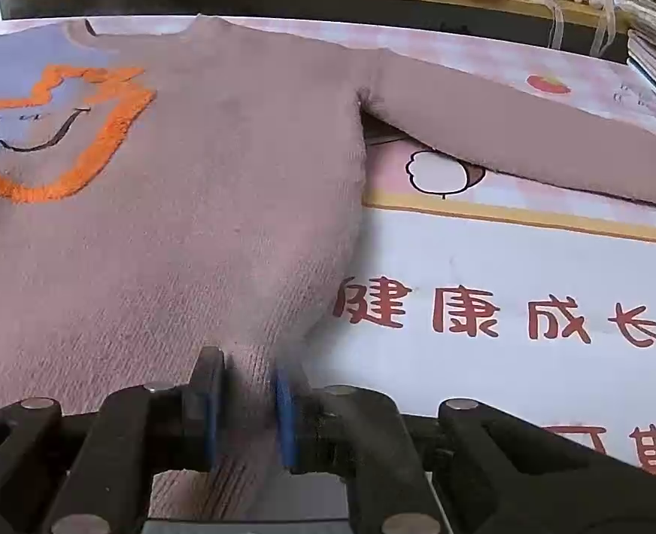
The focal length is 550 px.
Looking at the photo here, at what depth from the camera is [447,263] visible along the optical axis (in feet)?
0.768

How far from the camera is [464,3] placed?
51.8cm

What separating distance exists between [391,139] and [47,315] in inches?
8.31

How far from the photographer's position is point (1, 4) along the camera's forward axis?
0.538 metres

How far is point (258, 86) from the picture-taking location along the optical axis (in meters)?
0.333

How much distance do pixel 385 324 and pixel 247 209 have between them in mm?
72

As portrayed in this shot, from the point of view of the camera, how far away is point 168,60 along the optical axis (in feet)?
1.262

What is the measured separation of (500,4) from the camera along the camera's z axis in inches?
20.26

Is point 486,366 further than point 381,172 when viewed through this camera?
No

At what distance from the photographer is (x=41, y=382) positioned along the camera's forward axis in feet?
0.488

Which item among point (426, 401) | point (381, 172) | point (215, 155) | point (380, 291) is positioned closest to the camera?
point (426, 401)

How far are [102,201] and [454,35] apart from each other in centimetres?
41.5

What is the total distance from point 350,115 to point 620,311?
16.8 cm

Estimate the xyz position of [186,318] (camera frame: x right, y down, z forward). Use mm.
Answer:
(-45, 17, 176)

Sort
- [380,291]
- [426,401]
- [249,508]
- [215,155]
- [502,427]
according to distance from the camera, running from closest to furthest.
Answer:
[502,427] < [249,508] < [426,401] < [380,291] < [215,155]

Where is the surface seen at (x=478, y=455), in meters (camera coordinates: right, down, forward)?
(0.022, 0.026, 0.074)

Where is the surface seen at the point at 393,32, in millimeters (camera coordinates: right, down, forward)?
(69, -225, 510)

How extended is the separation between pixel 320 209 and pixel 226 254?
0.047 meters

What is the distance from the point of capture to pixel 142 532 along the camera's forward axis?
57mm

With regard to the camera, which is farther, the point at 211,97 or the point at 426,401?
the point at 211,97

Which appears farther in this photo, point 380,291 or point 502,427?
point 380,291

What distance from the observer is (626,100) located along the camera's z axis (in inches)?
16.60

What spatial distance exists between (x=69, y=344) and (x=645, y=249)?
25.9 cm
